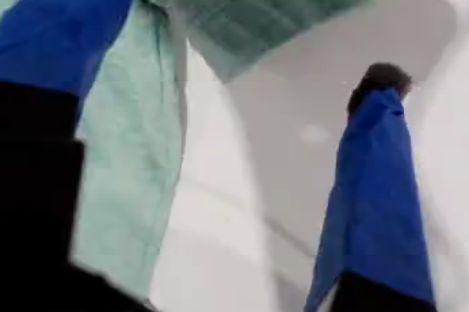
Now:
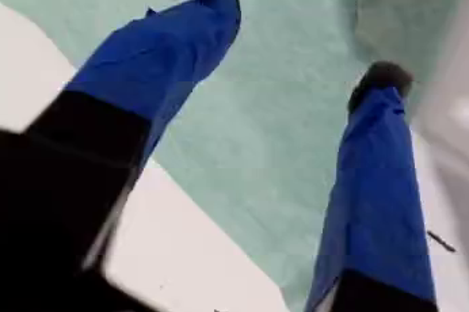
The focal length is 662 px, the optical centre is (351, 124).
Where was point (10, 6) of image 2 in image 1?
out of view
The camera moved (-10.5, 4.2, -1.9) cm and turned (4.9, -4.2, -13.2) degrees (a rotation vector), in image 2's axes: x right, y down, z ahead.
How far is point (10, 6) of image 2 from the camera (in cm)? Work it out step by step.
In image 1: out of view, so can't triangulate
Depth ≈ 39.6 cm
